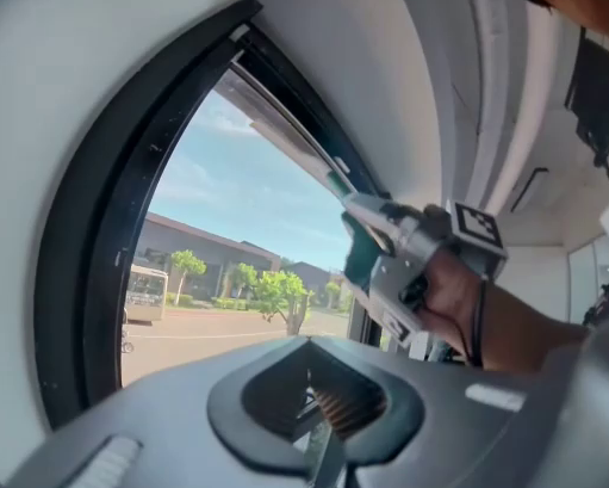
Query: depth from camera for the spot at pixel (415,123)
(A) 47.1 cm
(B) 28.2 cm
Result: A
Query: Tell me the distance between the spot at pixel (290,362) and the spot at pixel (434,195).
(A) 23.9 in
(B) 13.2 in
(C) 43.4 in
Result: C
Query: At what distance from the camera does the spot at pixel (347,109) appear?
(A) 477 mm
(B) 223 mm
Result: A
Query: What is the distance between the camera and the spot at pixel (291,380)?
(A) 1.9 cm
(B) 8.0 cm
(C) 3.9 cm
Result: B
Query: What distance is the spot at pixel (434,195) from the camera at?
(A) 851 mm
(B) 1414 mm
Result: A
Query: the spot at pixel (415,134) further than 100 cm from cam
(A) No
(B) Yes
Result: A
